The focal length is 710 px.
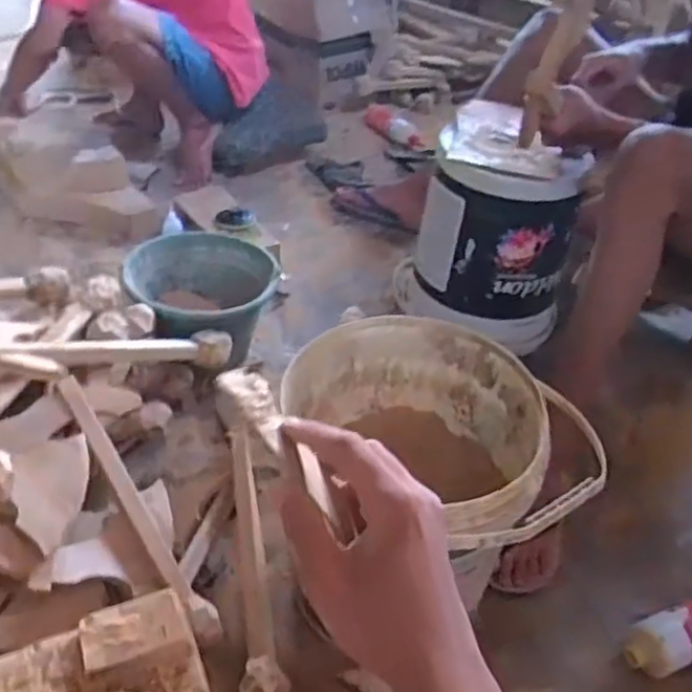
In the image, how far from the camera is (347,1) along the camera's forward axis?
2.006 metres

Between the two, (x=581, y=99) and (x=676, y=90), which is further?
(x=676, y=90)

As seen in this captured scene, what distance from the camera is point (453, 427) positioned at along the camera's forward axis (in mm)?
948

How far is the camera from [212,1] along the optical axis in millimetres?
1607

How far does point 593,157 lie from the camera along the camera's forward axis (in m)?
1.171

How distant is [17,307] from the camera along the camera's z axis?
109.8 centimetres

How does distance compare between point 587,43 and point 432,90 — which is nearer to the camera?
point 587,43

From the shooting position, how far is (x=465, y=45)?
89.11 inches

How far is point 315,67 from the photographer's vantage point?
81.78 inches

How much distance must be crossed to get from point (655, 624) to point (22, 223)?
4.730ft

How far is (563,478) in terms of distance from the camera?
3.850 ft

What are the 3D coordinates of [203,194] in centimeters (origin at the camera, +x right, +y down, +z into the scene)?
(-32.1, -34.3, 160.7)

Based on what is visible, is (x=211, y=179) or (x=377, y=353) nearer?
(x=377, y=353)

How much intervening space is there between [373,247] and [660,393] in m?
0.705

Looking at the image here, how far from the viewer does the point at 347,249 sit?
158.1 cm

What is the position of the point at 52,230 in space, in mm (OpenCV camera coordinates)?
(-659, -261, 1599)

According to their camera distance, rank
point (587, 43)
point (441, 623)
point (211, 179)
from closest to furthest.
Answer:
point (441, 623) → point (587, 43) → point (211, 179)

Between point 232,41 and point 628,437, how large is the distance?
1236 mm

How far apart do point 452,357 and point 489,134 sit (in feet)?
1.684

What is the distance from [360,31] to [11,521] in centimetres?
173.4

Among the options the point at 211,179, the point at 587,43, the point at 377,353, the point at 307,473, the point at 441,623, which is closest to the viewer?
the point at 441,623

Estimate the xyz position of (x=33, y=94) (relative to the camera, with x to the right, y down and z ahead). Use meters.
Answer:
(-0.921, -0.739, 2.085)

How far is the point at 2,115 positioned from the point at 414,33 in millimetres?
1154
